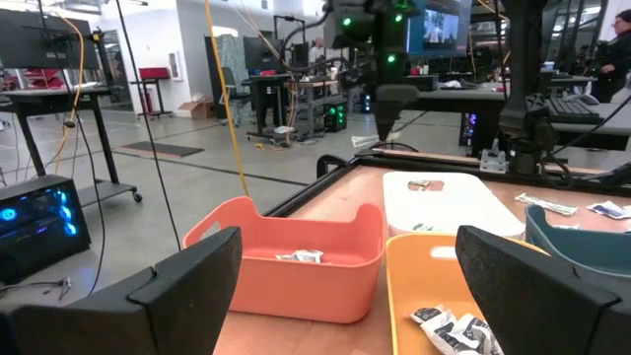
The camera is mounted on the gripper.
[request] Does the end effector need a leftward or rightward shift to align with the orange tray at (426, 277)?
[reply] right
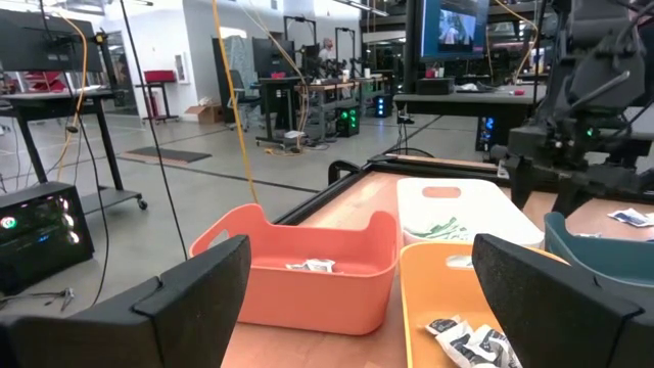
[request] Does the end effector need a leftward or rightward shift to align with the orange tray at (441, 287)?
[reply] right
